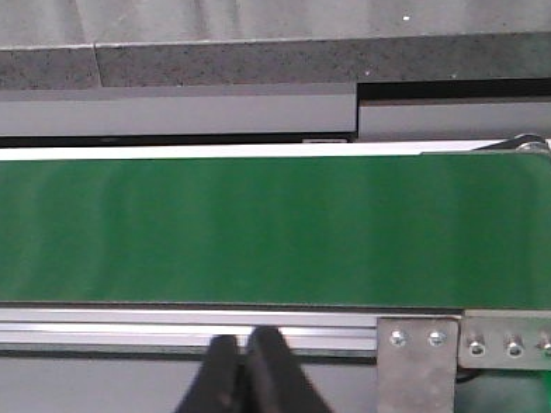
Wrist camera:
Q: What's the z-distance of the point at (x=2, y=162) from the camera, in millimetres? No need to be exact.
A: 447 mm
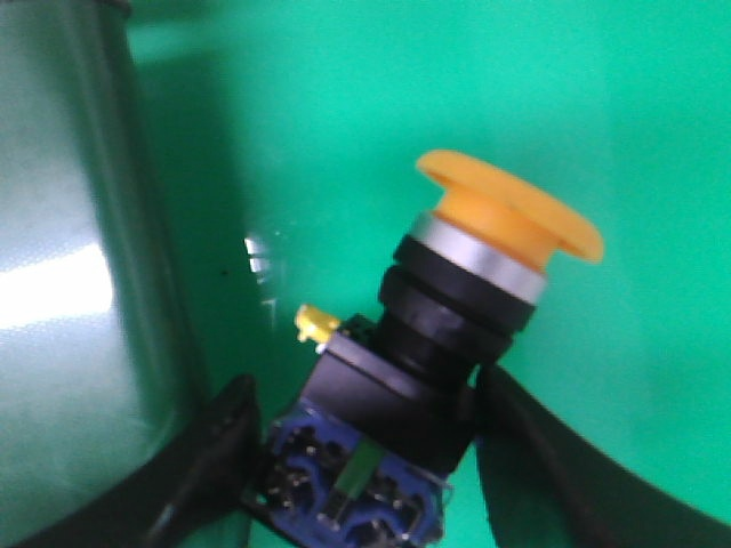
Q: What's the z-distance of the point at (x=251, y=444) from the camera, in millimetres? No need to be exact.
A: 101 mm
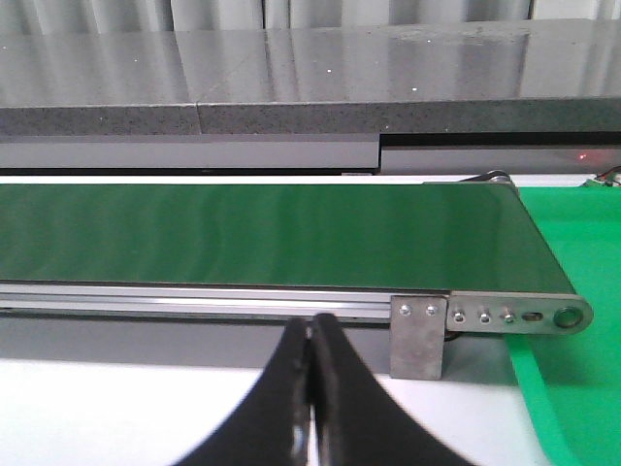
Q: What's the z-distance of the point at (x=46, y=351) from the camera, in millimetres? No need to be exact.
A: 365 mm
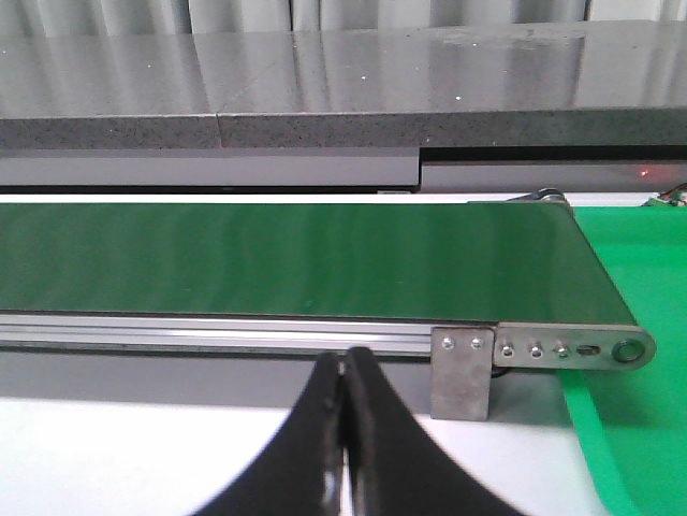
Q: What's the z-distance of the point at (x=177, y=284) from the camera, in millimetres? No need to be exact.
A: 342 mm
